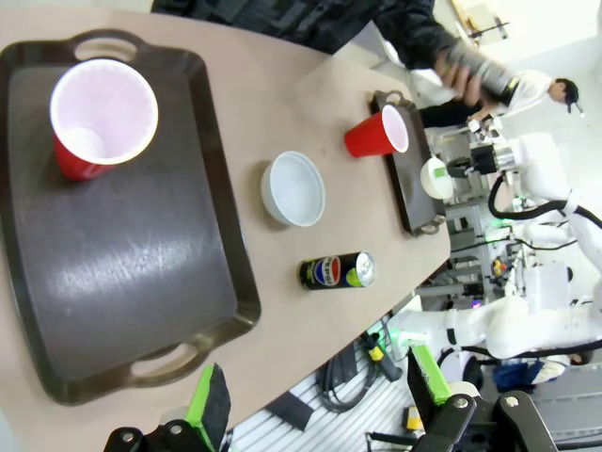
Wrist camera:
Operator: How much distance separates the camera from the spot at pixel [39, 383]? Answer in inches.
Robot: 9.5 inches
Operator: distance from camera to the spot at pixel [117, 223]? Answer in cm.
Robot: 33.5 centimetres
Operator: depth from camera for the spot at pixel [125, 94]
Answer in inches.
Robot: 10.7 inches
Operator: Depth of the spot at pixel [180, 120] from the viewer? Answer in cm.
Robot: 41.4 centimetres
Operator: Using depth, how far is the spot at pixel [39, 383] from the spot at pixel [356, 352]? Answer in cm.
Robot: 73.7 centimetres
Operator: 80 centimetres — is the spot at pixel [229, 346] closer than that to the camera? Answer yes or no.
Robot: yes
